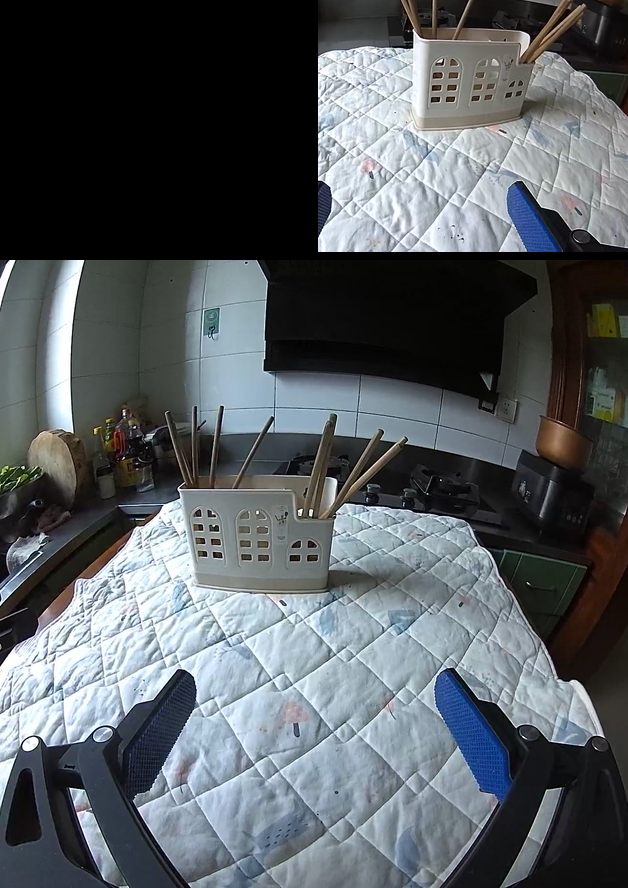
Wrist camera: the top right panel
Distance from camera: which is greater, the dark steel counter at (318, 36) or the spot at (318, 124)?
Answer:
The dark steel counter at (318, 36)
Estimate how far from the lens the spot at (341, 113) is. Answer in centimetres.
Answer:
38.6 centimetres
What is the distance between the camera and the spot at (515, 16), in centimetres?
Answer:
113.7 centimetres
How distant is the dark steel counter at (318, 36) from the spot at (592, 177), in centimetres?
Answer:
93.2 centimetres
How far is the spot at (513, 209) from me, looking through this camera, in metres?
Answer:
0.117 metres
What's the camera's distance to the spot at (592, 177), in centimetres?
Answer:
36.0 centimetres
